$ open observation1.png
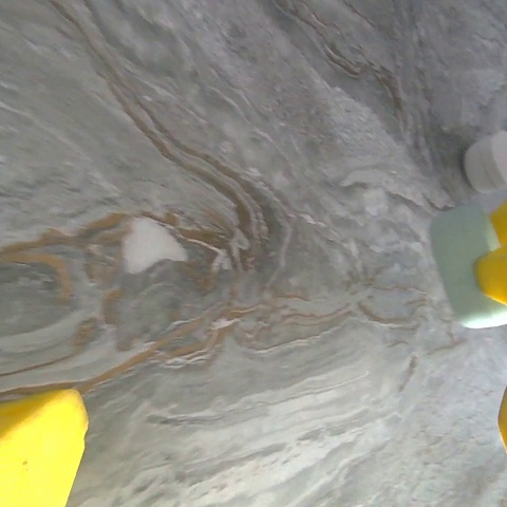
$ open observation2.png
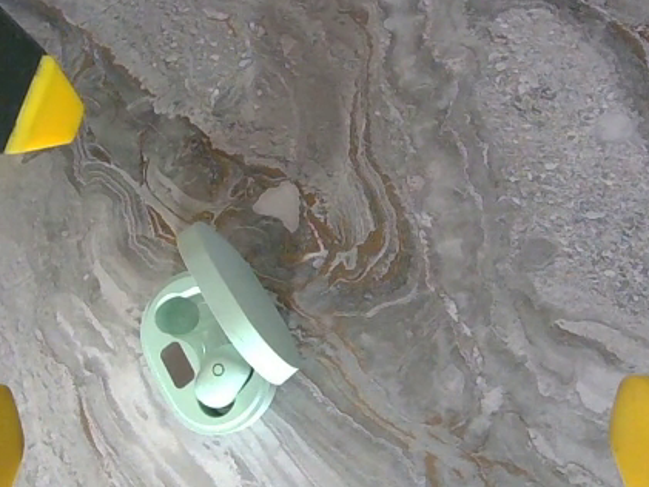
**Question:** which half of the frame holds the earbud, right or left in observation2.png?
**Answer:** left

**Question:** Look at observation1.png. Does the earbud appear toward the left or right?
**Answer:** right

